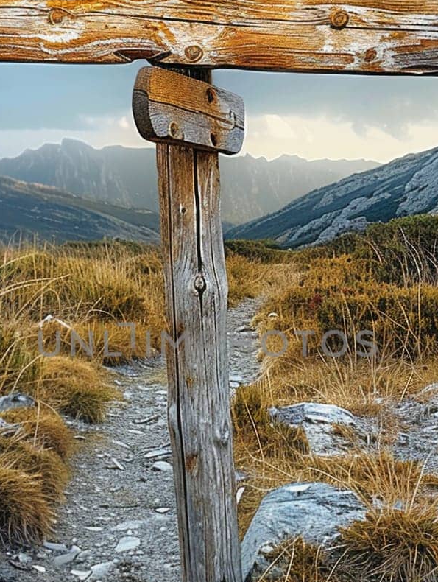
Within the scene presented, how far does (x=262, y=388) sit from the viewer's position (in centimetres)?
740

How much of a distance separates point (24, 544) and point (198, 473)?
2705 mm

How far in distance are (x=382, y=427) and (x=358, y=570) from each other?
2.65 metres

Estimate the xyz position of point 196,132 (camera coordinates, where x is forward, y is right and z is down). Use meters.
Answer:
(2.53, -0.08, -0.51)

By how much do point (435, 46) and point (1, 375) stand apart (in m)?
5.30

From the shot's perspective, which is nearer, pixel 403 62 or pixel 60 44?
pixel 60 44

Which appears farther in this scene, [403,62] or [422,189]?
[422,189]

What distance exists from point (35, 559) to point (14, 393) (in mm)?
2307

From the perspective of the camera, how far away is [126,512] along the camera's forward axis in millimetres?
5657

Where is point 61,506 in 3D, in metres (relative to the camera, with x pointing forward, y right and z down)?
(5.55, -1.17, 1.60)

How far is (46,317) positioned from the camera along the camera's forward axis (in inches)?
378

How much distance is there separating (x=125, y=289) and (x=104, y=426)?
4.12 m

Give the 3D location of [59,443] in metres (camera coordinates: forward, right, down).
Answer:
(6.14, -1.30, 1.25)

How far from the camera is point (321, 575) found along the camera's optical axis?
3.87 meters

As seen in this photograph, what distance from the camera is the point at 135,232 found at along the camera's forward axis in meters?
35.5

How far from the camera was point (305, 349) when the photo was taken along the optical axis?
360 inches

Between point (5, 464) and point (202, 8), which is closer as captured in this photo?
point (202, 8)

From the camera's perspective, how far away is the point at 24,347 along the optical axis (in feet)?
25.2

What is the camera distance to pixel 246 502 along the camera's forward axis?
17.0 feet

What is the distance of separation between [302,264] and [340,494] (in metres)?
10.6

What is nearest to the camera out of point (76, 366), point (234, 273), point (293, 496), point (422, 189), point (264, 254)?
point (293, 496)

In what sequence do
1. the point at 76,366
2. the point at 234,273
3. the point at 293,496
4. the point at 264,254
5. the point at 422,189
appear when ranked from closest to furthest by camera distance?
the point at 293,496
the point at 76,366
the point at 234,273
the point at 264,254
the point at 422,189

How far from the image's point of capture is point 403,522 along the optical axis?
409 cm
